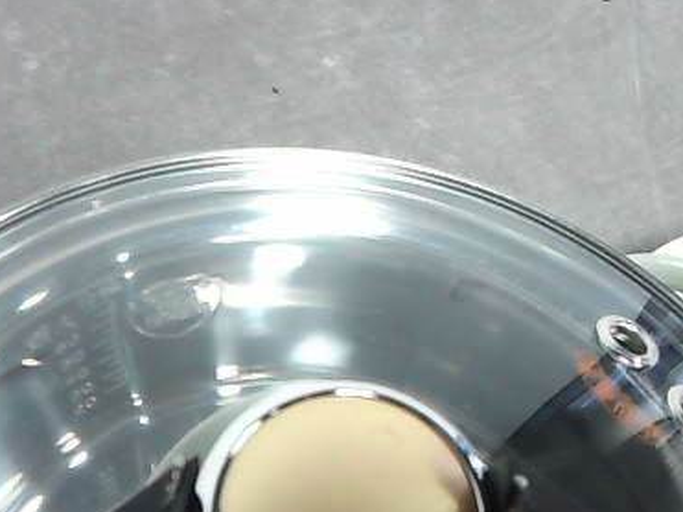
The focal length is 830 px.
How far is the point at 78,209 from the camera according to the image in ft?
0.715

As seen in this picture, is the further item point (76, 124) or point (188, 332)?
point (76, 124)

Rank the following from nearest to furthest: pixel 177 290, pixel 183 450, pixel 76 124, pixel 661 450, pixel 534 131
pixel 183 450 → pixel 661 450 → pixel 177 290 → pixel 76 124 → pixel 534 131

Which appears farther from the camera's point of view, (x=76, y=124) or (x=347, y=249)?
(x=76, y=124)

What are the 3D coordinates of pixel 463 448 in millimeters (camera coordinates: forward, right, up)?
(118, 17, -28)

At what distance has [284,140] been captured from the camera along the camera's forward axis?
17.18 inches

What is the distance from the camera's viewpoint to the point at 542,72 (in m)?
0.496

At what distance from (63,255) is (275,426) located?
11.9 cm

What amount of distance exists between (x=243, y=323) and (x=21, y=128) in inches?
9.23

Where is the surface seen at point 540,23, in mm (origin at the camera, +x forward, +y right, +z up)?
(525, 122, 142)

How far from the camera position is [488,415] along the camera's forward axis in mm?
234

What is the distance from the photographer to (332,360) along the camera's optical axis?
0.799 ft

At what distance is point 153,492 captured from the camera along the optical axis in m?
0.104

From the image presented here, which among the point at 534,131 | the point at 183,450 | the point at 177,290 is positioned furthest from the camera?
the point at 534,131

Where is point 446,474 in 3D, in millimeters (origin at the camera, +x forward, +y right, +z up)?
(114, 15, -30)

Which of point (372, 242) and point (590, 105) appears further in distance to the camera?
point (590, 105)

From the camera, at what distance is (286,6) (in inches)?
19.81

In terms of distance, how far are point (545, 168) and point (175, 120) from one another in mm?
195

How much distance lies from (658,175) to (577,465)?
0.905 feet

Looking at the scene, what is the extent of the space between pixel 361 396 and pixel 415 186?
0.123 m

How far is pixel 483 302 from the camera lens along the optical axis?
0.765ft

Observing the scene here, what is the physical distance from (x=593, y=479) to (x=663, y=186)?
272 mm

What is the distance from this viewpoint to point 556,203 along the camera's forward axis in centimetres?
43.5
